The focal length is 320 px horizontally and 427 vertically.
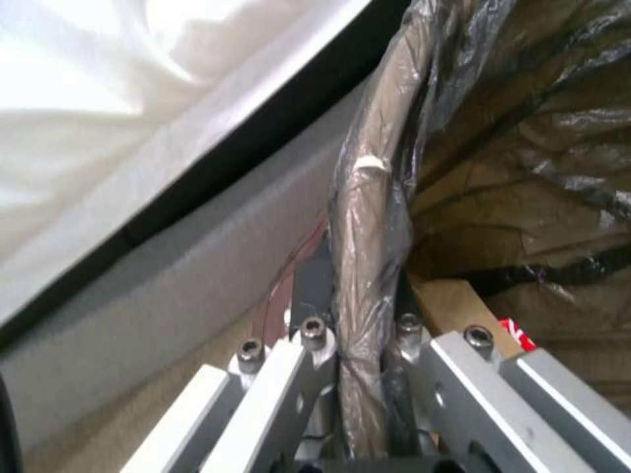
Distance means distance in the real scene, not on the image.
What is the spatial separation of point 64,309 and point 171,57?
268 millimetres

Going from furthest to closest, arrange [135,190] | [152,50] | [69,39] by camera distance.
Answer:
[135,190] > [152,50] > [69,39]

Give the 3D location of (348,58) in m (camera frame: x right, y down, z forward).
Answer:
(0.045, -0.183, 0.433)

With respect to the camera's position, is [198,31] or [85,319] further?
[85,319]

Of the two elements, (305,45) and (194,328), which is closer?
(305,45)

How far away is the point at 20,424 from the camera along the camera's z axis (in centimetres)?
42.0

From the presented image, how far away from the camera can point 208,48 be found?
0.284 meters

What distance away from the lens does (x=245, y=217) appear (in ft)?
1.438

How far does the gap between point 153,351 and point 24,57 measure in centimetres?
34.1

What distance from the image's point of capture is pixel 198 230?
1.387ft

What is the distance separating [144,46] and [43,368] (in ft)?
1.090

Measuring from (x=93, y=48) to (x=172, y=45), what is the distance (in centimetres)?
5.7

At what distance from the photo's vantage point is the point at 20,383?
382 mm

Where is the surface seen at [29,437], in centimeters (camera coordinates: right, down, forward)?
(-39.8, 20.9, 44.4)

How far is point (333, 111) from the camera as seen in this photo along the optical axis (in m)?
0.489

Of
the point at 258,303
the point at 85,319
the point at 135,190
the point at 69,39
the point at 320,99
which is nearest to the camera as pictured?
the point at 69,39

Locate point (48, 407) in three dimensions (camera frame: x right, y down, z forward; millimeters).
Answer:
(-359, 171, 427)

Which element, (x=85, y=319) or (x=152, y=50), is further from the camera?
(x=85, y=319)

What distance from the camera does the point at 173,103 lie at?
29.1 cm

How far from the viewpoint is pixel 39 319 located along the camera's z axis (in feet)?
1.187

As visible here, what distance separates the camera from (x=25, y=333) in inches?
14.23

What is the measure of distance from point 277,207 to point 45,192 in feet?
0.863

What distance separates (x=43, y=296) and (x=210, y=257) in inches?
7.07
